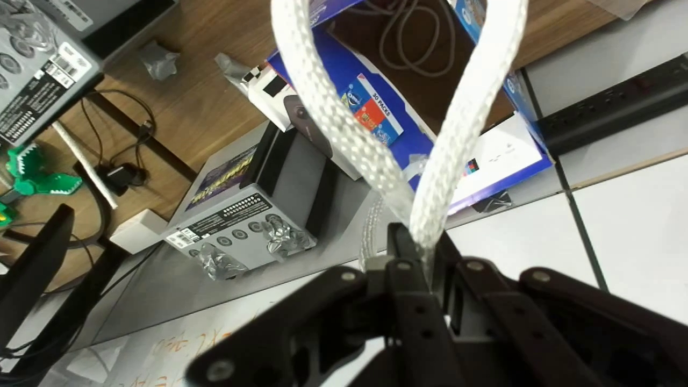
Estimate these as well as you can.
Which has the larger depth value, the power strip at column 613, row 102 or pixel column 148, row 149?
Ranking the power strip at column 613, row 102 and pixel column 148, row 149 by depth, the farther comes out as pixel column 148, row 149.
Is it pixel column 137, row 145 or pixel column 192, row 62 that's farther from the camera?
Comparing pixel column 137, row 145 with pixel column 192, row 62, the object at greater depth is pixel column 137, row 145.
Need the farther of pixel column 574, row 293 and pixel column 271, row 202 from the camera.
Of the two, pixel column 574, row 293 and pixel column 271, row 202, the farther is pixel column 271, row 202.
I want to know how far pixel column 533, row 42 is from the camera.
From the viewpoint of this photo, pixel column 533, row 42 is 53.7 cm away.
Depth reading at pixel column 575, row 44?
Looking through the camera, pixel column 575, row 44 is about 55.0 cm away.
what's the real distance the power strip at column 613, row 102 to pixel column 533, row 42
Taking depth into account, the power strip at column 613, row 102 and pixel column 533, row 42 are 16.6 cm apart.
